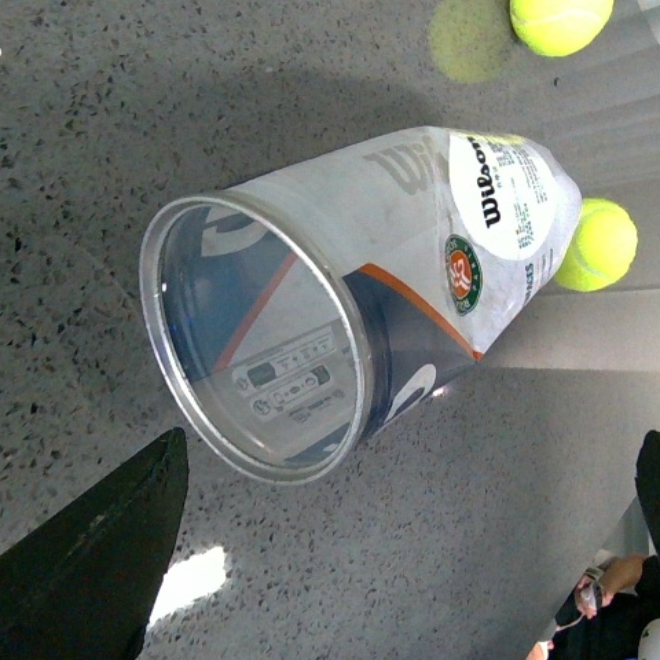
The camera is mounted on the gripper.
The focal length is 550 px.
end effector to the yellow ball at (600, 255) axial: 280 mm
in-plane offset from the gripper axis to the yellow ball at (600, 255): right: 161 mm; down: 71 mm
